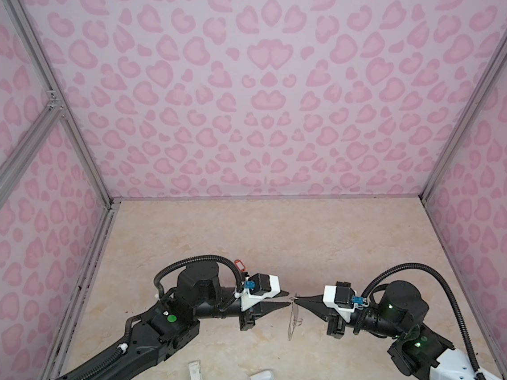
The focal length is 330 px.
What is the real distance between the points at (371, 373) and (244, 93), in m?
0.83
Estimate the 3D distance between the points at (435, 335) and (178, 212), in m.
0.88
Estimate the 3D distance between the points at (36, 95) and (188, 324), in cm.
74.7
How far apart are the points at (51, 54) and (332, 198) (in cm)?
96.5
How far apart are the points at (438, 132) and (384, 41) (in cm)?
36.7
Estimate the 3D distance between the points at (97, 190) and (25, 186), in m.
0.35
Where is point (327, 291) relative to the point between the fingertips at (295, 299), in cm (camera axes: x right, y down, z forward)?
4.2, -3.6, -9.7
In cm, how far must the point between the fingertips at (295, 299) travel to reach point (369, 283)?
16.9
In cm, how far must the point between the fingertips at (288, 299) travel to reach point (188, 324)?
21.2
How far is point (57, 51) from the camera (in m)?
0.86
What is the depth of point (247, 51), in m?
0.88
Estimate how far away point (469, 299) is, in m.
1.02
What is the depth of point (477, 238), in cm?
100.5
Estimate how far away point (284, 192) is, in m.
1.25
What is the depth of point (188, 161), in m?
1.14
